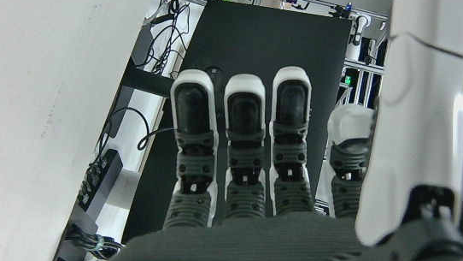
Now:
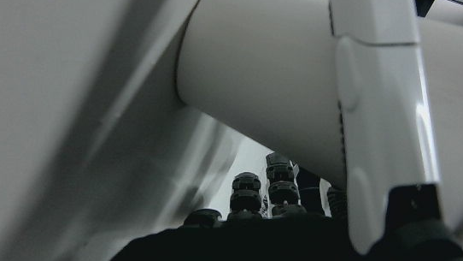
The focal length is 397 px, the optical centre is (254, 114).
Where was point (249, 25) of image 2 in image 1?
out of view
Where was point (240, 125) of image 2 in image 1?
out of view
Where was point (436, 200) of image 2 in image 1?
on the gripper
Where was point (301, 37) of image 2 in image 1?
out of view
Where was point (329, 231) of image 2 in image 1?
on the gripper
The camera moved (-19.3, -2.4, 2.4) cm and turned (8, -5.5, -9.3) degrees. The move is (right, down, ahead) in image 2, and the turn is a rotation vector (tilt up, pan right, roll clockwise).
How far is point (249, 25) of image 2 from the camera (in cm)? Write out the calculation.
In image 1: out of view, so can't triangulate
Estimated depth ≈ 11.1 cm
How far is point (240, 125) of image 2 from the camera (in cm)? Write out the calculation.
In image 1: out of view, so can't triangulate
Estimated depth ≈ 12.1 cm
